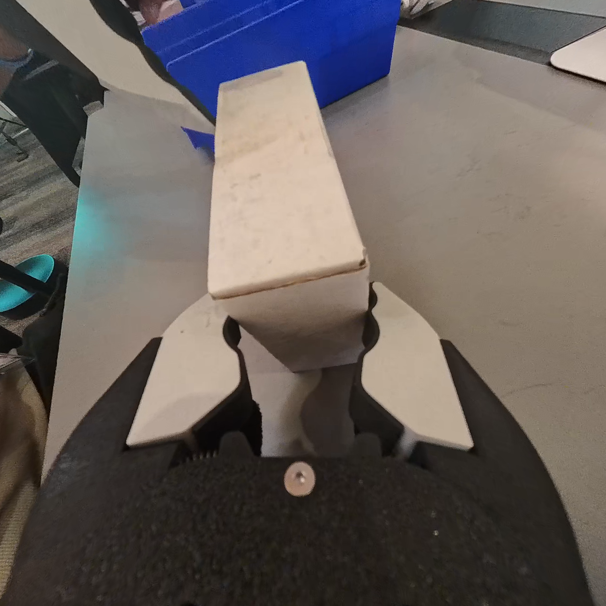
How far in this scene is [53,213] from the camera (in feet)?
6.010

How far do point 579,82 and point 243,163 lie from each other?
37.5cm

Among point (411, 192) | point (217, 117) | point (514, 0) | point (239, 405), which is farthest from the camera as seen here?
point (514, 0)

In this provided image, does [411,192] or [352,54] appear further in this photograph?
[352,54]

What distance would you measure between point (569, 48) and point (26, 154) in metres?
4.061

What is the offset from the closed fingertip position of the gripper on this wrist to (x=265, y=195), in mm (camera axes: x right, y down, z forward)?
(-14, -32, -45)

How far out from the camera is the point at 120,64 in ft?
0.385

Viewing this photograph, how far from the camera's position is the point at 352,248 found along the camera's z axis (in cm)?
8.0

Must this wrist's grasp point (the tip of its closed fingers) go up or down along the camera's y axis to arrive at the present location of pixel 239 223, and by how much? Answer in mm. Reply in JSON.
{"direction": "up", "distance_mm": 19}

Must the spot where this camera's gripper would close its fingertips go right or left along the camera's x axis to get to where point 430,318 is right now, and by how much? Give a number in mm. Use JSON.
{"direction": "right", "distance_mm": 86}

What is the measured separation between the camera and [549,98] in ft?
0.837

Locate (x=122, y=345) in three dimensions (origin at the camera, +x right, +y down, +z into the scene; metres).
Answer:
(-0.153, 0.036, 0.216)

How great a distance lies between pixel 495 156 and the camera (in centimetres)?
23.2

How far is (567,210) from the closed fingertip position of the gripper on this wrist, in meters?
0.210

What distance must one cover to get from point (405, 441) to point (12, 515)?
1.179 ft

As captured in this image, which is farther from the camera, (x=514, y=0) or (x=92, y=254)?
(x=514, y=0)

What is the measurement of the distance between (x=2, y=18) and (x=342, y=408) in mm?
246

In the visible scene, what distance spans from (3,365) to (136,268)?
0.217 meters

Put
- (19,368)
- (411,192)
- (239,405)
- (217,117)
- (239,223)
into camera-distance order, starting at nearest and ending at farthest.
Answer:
(239,405), (239,223), (217,117), (411,192), (19,368)

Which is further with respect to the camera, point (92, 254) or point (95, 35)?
point (92, 254)

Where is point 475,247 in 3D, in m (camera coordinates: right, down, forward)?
(0.129, -0.041, 0.190)

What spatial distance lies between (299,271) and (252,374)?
0.395ft

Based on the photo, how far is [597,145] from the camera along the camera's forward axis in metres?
0.212

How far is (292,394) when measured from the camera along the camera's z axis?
0.166 m

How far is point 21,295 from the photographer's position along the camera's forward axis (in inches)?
51.11

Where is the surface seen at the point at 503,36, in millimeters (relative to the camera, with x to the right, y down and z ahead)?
(264, -352, 335)

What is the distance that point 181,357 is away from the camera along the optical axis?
80 mm
